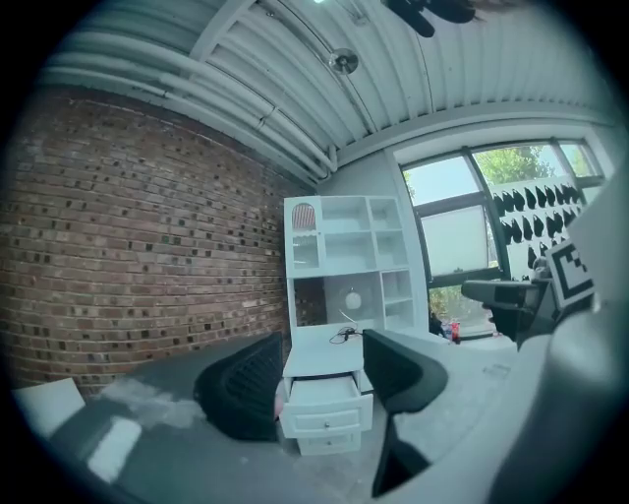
Operator: Does point (279,195) lie beyond 70 centimeters of the camera?
Robot: yes
Operator: How far is point (289,247) from where the picture was taken? Give it in centimetres.
Robot: 105.8 centimeters
Operator: Judge whether point (332,326) lies more than 80 centimeters away from the camera.
Robot: yes
